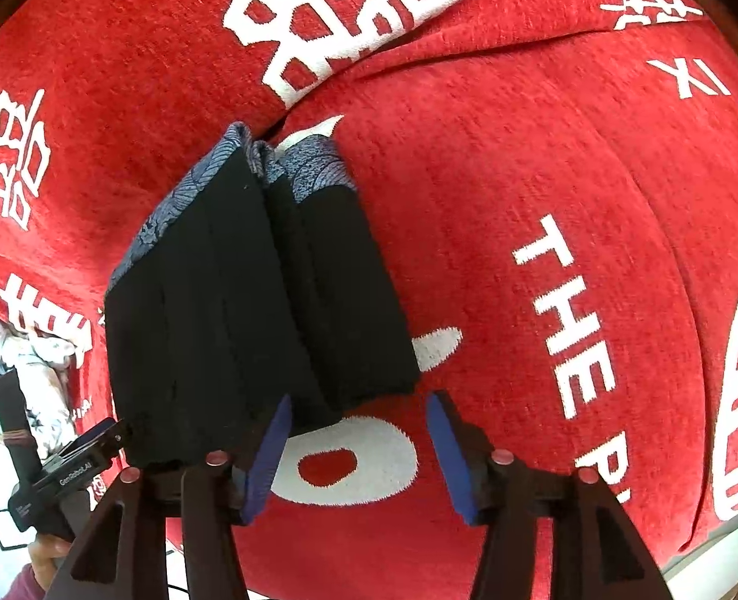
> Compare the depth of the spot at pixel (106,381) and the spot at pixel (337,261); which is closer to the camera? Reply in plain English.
The closer one is the spot at pixel (337,261).
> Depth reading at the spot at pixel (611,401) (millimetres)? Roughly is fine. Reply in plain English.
Looks like 119 millimeters.
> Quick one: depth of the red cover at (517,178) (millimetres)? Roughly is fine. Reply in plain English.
164 millimeters.
